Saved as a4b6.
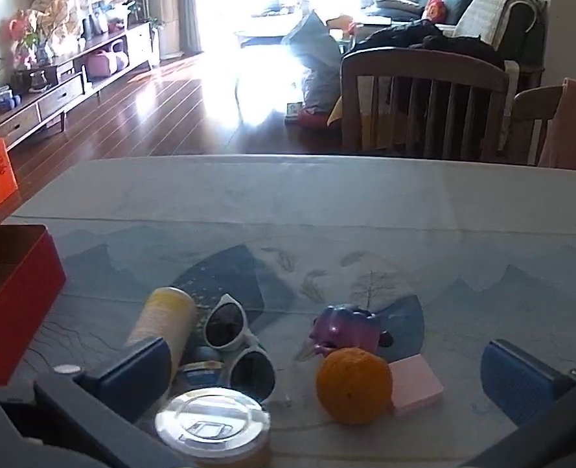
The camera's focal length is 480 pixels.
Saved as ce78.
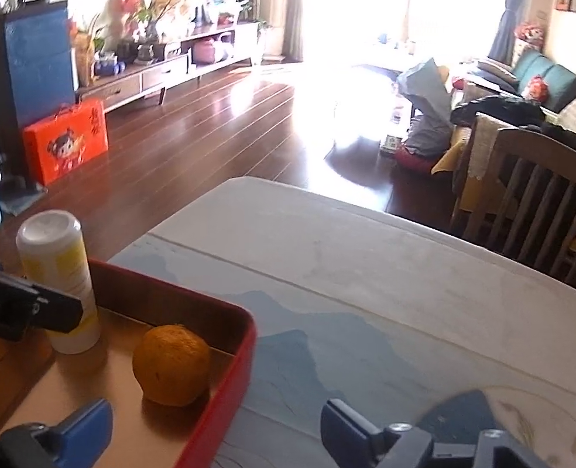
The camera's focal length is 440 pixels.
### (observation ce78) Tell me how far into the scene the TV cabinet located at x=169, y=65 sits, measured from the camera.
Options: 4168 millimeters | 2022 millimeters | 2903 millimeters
2903 millimeters

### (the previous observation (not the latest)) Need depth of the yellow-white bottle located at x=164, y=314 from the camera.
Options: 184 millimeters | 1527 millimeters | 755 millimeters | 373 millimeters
373 millimeters

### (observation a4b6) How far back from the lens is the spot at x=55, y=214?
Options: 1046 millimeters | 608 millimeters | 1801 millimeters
608 millimeters

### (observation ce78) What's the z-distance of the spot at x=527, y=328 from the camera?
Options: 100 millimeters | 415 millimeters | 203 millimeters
415 millimeters

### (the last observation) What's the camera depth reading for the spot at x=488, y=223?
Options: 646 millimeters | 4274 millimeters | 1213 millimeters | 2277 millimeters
1213 millimeters

